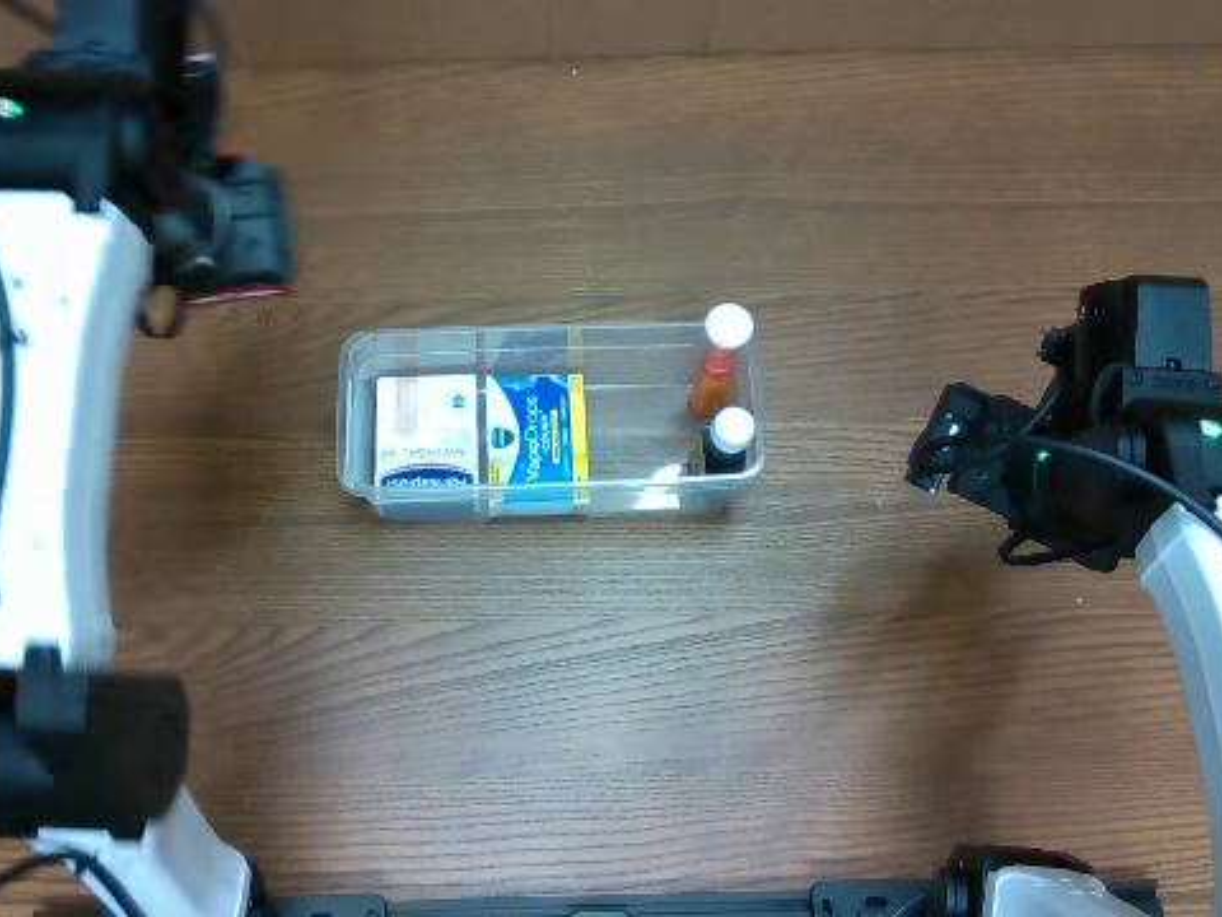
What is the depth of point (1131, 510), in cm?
53.3
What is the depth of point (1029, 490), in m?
0.660
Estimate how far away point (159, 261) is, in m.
0.593
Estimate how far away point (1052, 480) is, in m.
0.645
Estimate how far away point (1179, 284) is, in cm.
57.3
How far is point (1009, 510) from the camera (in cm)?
68.9
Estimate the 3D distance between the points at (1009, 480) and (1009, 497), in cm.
1.2
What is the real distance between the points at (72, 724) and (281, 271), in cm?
31.0
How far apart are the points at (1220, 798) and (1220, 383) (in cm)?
21.3
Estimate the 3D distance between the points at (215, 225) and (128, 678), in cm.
26.0
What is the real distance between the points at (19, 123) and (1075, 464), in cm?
52.7
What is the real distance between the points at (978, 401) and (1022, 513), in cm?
7.4
